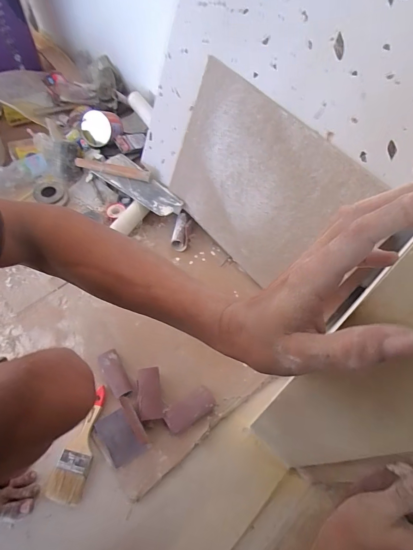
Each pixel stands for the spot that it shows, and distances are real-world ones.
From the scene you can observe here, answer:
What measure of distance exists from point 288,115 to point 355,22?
0.516ft

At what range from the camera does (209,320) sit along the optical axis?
25.0cm

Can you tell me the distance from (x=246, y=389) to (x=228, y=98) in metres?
0.595

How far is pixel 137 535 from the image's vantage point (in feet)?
2.004

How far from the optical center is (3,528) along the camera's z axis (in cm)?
57.8

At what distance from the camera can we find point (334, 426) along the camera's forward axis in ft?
1.136

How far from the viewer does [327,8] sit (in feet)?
1.705

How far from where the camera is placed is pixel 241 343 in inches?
9.23

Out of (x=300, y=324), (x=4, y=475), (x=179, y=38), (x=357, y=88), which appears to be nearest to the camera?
(x=300, y=324)

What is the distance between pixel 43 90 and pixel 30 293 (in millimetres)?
684

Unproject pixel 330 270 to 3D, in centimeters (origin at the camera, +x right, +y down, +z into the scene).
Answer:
(7.0, -0.2, 19.2)

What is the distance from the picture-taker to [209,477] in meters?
0.647

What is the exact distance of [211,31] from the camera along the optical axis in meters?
0.665

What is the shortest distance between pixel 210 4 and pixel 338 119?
337 millimetres

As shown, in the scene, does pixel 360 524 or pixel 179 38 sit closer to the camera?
pixel 360 524

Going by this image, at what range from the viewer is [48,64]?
1.264 metres

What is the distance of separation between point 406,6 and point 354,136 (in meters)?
0.173

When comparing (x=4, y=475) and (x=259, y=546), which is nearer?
(x=4, y=475)

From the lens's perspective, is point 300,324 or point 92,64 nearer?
point 300,324

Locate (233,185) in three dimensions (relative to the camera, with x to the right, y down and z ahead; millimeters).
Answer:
(60, -201, 758)

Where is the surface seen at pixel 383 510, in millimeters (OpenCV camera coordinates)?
(154, 205, 296)

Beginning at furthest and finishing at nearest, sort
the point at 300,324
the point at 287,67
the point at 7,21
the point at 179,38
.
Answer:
the point at 7,21 → the point at 179,38 → the point at 287,67 → the point at 300,324

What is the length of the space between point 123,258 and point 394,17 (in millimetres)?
519
